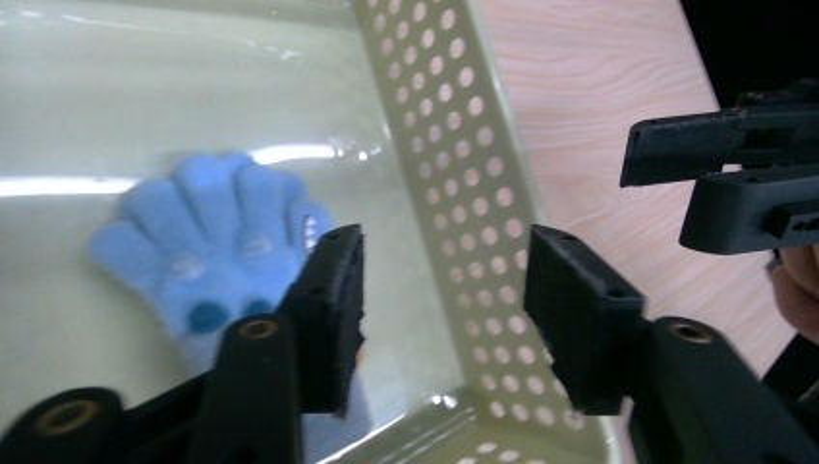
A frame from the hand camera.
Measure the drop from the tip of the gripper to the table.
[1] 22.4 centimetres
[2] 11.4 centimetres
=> 2
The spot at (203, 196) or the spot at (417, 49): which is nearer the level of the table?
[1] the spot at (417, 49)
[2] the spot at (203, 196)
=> 2
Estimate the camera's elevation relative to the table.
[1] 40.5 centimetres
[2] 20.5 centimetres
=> 2
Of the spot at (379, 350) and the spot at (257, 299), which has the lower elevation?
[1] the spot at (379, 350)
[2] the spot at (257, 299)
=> 1
